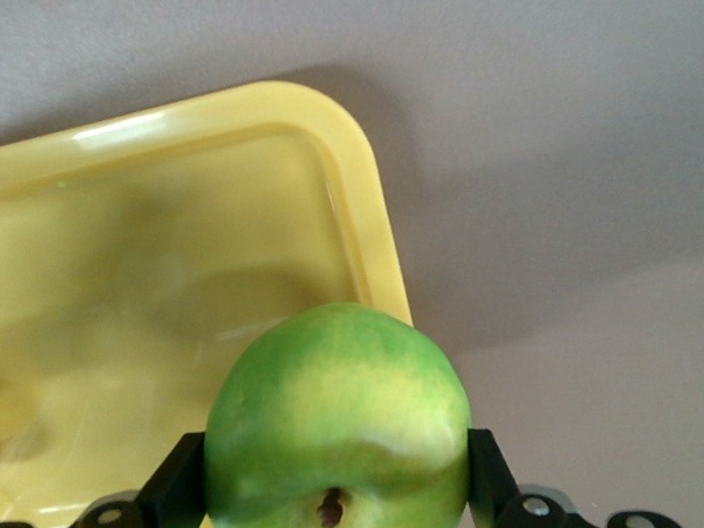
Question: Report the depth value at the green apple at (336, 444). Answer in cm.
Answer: Approx. 12.6 centimetres.

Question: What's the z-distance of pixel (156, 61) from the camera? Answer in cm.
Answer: Approx. 20.2 centimetres.

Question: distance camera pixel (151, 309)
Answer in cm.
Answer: Approx. 23.4 centimetres.

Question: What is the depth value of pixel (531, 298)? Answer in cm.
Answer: Approx. 24.2 centimetres.

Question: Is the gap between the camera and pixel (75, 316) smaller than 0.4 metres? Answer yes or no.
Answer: Yes.

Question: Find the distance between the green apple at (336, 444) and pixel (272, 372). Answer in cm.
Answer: Approx. 2.5 centimetres.

